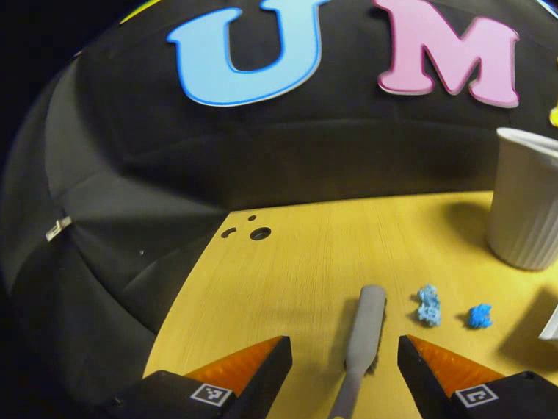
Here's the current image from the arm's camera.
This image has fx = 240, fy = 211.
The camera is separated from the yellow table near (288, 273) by 40.1 cm.
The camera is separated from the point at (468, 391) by 3.8 cm.
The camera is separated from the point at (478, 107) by 31.6 cm.
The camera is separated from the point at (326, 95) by 38.8 cm.
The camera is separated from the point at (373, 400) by 16.8 cm.
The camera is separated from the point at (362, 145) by 44.3 cm.
